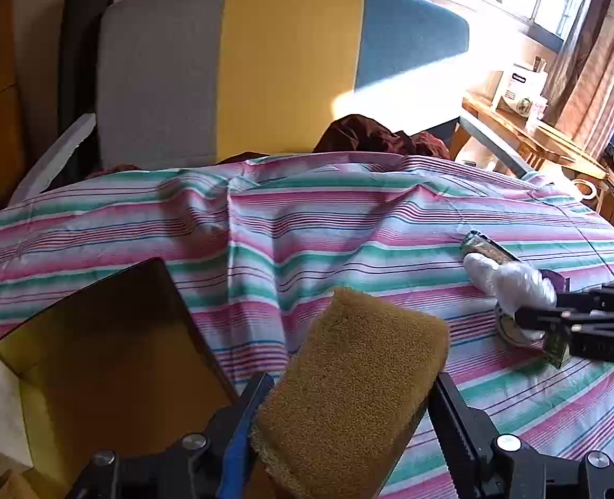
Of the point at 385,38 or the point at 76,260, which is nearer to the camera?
the point at 76,260

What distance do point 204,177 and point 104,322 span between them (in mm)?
242

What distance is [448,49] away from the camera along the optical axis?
0.818 meters

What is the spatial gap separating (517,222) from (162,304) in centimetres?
53.7

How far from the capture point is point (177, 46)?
2.319 ft

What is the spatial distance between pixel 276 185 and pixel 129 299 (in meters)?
0.229

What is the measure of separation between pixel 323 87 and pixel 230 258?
721 millimetres

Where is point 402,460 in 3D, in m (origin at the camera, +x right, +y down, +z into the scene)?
(0.068, 0.155, 0.195)

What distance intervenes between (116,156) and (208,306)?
804 millimetres

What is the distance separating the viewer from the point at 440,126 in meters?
0.961

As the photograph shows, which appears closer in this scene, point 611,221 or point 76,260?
point 76,260

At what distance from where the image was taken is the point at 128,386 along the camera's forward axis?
0.227 meters

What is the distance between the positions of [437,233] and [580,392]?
0.278m

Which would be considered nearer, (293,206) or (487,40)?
(293,206)

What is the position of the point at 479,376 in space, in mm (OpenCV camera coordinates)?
(161, 118, 258)

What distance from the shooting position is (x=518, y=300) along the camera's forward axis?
21.2 centimetres

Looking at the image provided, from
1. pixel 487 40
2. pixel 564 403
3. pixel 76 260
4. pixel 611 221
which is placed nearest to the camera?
pixel 564 403

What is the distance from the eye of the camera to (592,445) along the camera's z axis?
0.614 feet

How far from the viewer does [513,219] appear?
47.5 cm

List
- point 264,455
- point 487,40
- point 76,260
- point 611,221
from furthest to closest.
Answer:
point 611,221, point 487,40, point 76,260, point 264,455

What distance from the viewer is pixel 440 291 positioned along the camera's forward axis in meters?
0.334

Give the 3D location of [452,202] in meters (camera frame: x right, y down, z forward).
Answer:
(0.227, -0.079, 0.473)

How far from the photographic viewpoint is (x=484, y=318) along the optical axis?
31.2cm
